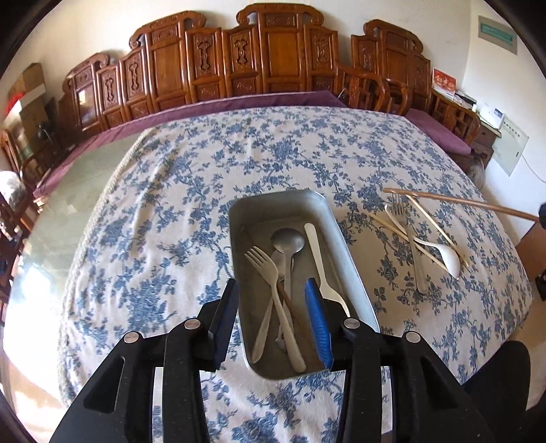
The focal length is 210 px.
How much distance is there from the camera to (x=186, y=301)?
0.23m

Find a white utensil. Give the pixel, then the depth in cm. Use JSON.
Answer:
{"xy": [315, 248], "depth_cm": 26.5}

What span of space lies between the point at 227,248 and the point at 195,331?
0.686 ft

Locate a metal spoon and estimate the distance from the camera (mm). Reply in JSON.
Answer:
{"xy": [287, 240], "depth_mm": 279}

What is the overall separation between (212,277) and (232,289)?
0.15 meters

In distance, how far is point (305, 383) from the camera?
17.4cm

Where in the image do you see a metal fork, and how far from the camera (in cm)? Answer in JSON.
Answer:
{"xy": [404, 222], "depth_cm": 30.0}

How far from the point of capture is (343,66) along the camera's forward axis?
0.89m

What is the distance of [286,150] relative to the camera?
1.394ft

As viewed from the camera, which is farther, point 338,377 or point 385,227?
point 385,227

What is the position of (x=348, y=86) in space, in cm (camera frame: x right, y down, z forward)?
(42.8, -82.5, 92.5)

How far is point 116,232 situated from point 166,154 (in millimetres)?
235

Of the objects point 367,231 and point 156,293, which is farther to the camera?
point 367,231

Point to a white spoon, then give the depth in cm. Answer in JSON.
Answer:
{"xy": [443, 254], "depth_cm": 23.6}

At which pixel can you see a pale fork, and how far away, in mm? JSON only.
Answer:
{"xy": [262, 262], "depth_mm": 248}

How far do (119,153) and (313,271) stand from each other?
64.1 cm

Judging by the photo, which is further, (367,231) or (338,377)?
(367,231)

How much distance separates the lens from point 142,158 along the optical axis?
442 mm

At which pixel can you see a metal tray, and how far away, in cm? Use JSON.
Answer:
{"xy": [335, 234], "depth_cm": 23.9}

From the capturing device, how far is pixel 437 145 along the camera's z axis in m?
0.50

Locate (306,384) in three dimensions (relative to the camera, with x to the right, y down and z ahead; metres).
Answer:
(0.035, 0.158, 0.174)

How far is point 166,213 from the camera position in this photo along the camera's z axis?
0.32m

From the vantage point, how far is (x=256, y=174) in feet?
1.23
